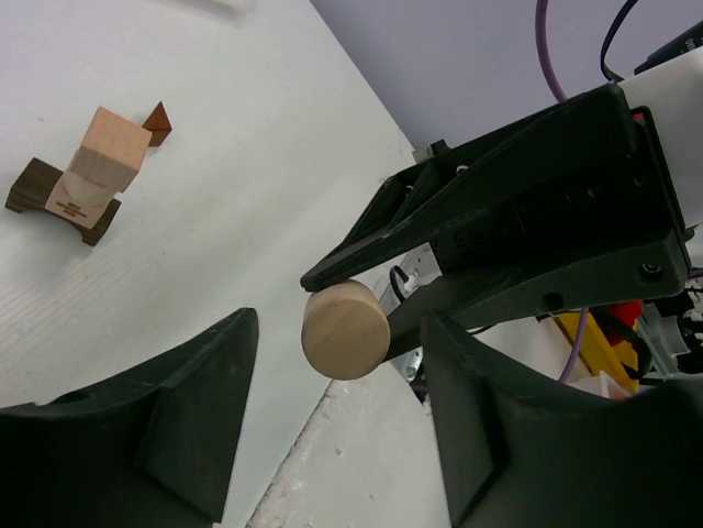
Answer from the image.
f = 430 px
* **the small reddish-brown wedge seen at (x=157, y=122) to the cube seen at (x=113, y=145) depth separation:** 5.1 inches.
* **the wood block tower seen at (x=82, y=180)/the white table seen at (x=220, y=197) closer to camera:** The wood block tower.
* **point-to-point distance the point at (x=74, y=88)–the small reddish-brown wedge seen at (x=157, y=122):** 2.6 inches.
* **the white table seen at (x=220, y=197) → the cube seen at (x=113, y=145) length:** 7.5 inches.
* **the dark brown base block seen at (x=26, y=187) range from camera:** 11.0 inches.
